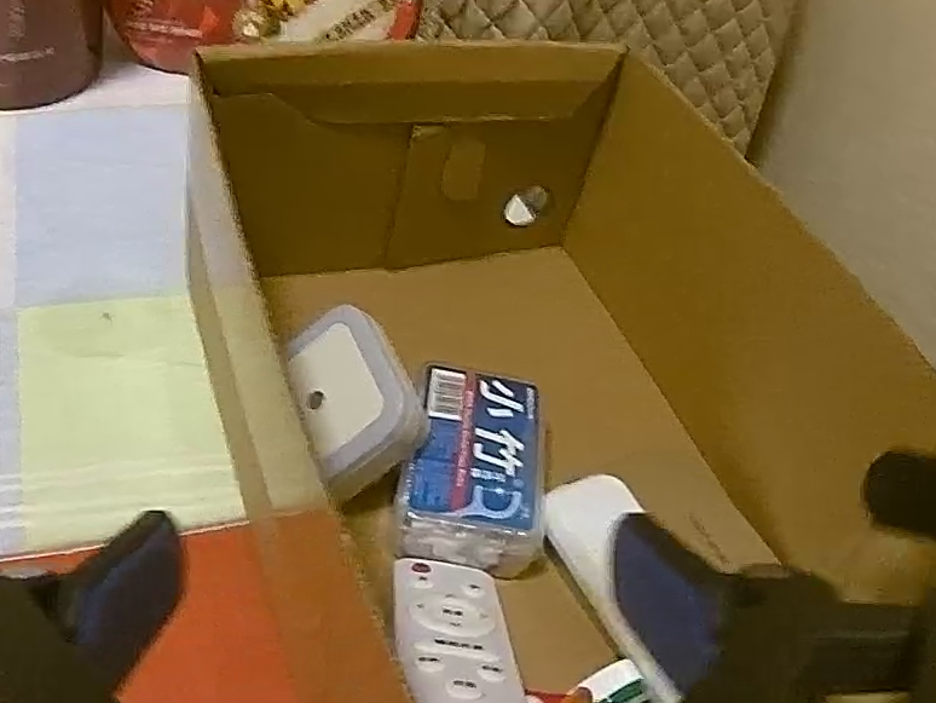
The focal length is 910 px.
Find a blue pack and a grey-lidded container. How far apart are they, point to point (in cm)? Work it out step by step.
Blue pack: pixel (473, 471), depth ≈ 33.9 cm
Grey-lidded container: pixel (350, 392), depth ≈ 33.7 cm
Offset in the image plane ≈ 5.5 cm
Depth offset = 33.9 − 33.7 = 0.2 cm
Straight-line distance = √(offset in the image plane² + depth offset²) = √(5.5² + 0.2²) = 5.5 cm
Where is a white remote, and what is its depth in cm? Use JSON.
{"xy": [462, 662], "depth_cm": 28.1}
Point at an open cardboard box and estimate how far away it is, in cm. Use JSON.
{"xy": [726, 269], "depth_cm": 37.8}
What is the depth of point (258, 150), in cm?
38.9
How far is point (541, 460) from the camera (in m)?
0.350
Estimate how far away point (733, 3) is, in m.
0.756
